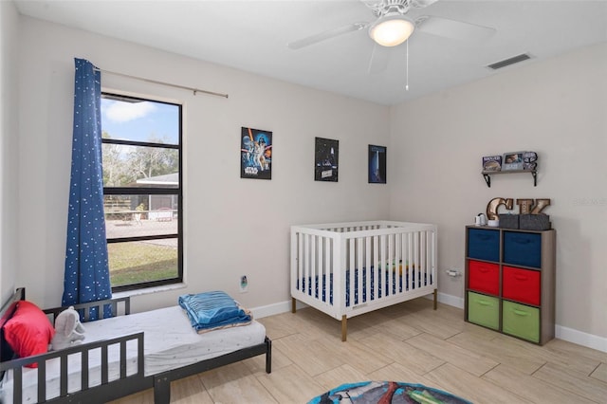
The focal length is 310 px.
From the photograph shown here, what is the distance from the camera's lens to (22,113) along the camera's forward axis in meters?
2.14

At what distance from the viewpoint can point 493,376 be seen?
2145 mm

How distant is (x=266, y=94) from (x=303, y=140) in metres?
0.64

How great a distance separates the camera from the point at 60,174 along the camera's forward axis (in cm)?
227

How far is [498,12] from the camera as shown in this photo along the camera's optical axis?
2.07m

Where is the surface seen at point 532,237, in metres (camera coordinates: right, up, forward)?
(1.98, -0.31, 2.68)

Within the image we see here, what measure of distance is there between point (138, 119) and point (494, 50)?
3098 millimetres

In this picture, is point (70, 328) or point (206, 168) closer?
point (70, 328)

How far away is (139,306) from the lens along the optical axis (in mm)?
2576

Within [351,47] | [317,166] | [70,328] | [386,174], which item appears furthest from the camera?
[386,174]

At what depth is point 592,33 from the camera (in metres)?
2.36

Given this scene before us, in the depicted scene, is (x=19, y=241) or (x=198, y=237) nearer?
(x=19, y=241)

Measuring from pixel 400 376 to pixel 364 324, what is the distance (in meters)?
0.89

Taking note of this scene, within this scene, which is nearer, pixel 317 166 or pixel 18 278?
pixel 18 278

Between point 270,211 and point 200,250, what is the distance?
815mm

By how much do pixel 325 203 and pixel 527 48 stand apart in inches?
92.3

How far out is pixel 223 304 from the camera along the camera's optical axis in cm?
234

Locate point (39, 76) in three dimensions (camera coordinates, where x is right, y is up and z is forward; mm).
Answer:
(-1871, 890, 2197)

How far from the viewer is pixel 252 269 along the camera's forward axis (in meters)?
3.16

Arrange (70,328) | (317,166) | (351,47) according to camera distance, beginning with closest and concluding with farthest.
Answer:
(70,328)
(351,47)
(317,166)

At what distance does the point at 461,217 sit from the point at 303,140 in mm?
1983

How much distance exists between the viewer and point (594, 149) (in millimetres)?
2562

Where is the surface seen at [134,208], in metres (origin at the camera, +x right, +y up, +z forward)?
(-1.46, -0.05, 2.68)
